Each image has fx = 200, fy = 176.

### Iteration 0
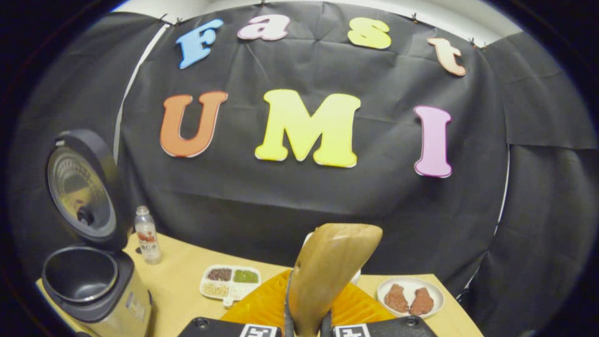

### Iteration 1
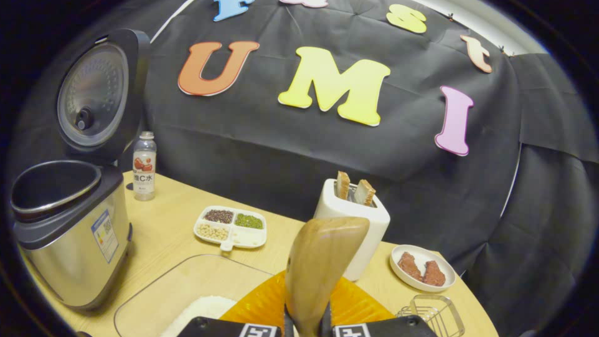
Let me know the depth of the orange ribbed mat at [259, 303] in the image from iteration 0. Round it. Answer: I'd estimate 8 centimeters.
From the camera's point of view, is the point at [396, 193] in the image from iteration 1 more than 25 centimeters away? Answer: Yes.
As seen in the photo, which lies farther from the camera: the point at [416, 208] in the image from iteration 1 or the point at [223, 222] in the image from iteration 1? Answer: The point at [416, 208] in the image from iteration 1 is the farther one.
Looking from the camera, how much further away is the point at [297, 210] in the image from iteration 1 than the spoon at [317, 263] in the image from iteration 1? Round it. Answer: 59 centimeters, approximately.
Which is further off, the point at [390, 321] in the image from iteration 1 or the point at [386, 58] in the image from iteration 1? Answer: The point at [386, 58] in the image from iteration 1 is farther.
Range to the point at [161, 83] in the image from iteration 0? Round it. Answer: Depth: 70 centimeters.
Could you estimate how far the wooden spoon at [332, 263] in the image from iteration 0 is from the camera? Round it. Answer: Its depth is about 7 centimeters.
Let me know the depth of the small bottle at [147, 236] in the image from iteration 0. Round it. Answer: Estimated at 42 centimeters.
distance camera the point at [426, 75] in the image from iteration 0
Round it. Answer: I'd estimate 65 centimeters.
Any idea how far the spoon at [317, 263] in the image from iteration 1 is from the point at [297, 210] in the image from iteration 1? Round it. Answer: About 60 centimeters apart.
